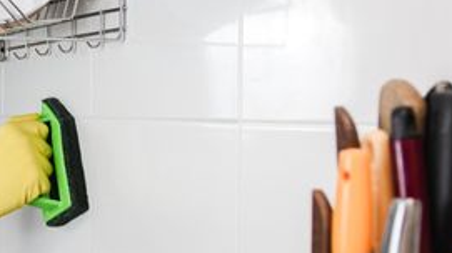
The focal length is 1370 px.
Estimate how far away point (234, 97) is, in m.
1.391
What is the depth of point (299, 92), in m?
1.318
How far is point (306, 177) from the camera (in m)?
1.312
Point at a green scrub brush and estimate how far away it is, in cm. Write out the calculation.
Location: (64, 168)
Edges: (57, 99), (65, 223)
Size in pixels = √((65 − 57)² + (223 − 99)²) = 124 px
Physical size ≈ 15.1 cm
Distance from the camera = focal length × physical size / size in pixels = 1370 × 15.1 / 124 = 166.8 cm
